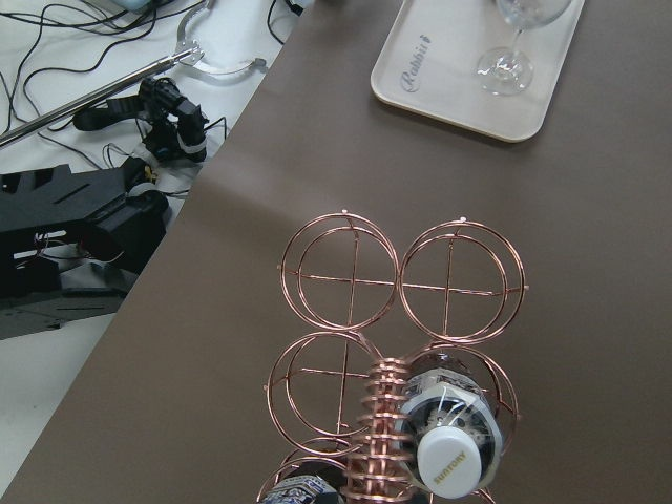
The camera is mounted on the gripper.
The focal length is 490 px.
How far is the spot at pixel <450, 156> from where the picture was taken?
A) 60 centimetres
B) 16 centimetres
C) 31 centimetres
A)
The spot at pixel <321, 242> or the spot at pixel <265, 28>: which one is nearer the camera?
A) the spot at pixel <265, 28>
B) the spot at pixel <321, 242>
B)
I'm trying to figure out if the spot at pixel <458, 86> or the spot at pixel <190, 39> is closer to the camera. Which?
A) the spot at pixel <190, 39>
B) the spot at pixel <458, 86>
B)
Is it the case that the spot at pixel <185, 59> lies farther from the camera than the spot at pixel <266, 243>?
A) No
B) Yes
B)
